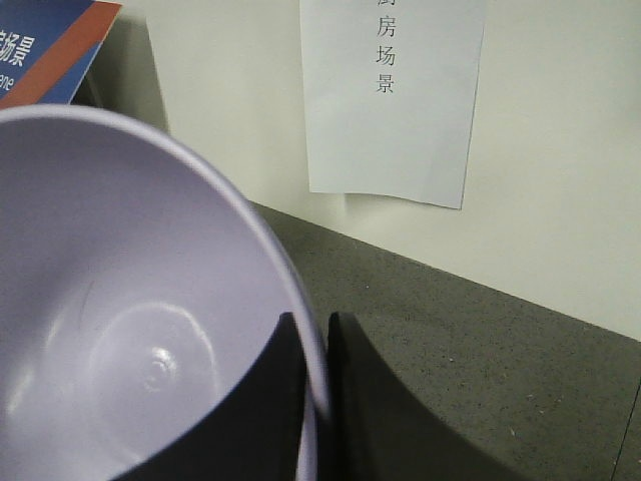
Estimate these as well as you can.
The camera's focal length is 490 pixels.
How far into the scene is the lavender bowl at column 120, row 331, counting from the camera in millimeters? 161 millimeters
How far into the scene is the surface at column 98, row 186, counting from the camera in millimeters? 141 millimeters
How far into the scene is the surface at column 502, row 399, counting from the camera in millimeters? 526 millimeters
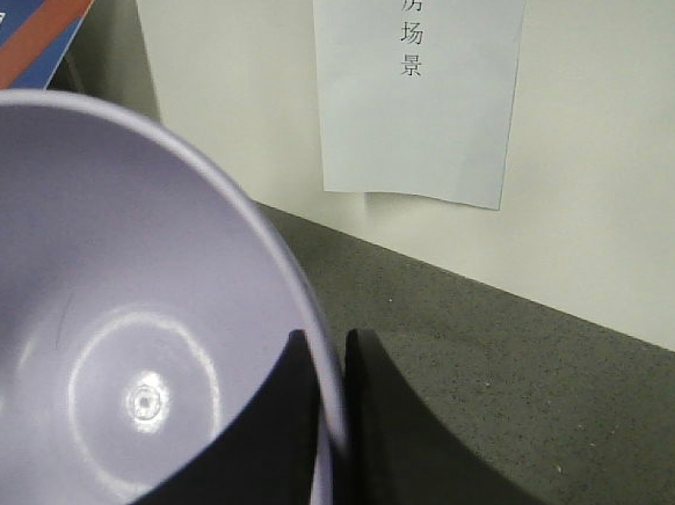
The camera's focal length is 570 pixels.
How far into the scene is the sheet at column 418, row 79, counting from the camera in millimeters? 579 millimeters
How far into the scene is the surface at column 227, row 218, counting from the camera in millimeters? 136 millimeters
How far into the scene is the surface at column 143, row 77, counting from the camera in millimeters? 914 millimeters
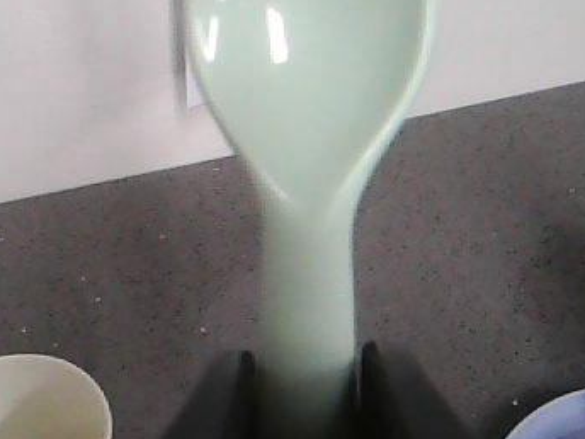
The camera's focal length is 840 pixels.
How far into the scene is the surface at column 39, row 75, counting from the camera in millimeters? 573 millimeters
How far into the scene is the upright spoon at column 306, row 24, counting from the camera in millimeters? 125 millimeters
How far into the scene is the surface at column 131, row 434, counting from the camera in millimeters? 518 millimeters
